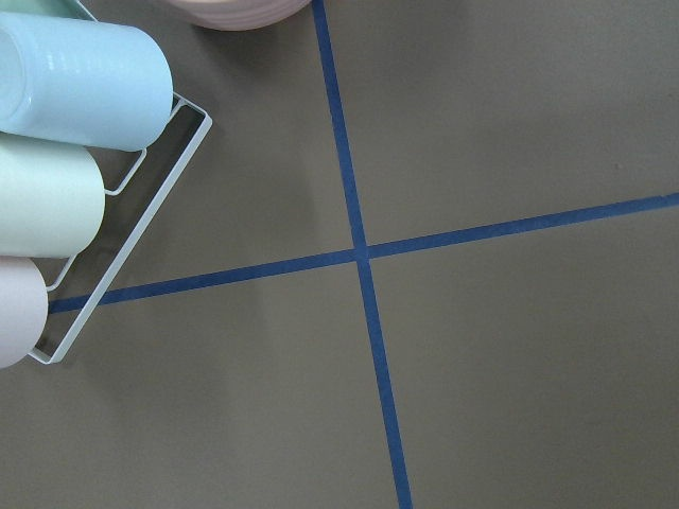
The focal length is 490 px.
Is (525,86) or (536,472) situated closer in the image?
(536,472)

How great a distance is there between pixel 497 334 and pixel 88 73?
12.38 inches

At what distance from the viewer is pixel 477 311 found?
0.372 meters

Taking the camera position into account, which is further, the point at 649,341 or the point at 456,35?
the point at 456,35

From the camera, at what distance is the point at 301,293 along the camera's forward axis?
14.86 inches

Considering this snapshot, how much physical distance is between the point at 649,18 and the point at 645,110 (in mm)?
76

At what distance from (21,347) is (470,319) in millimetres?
295

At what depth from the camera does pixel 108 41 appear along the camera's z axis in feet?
0.886

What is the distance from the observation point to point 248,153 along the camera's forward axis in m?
0.388

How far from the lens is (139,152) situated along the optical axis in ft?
1.268

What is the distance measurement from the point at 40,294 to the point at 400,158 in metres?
0.261

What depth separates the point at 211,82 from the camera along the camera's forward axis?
15.51 inches

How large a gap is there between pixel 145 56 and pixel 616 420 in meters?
0.401

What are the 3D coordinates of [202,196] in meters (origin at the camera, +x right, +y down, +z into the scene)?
(-0.108, -0.048, 0.386)

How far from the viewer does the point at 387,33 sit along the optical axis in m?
0.393

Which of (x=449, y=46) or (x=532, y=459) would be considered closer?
(x=532, y=459)

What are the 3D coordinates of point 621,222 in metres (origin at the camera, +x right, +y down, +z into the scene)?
(0.214, -0.027, 0.375)

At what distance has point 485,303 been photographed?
0.372m

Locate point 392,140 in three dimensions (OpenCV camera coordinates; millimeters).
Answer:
(41, -91, 386)

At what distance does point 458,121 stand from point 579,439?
25.5cm

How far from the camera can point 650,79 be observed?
383 millimetres
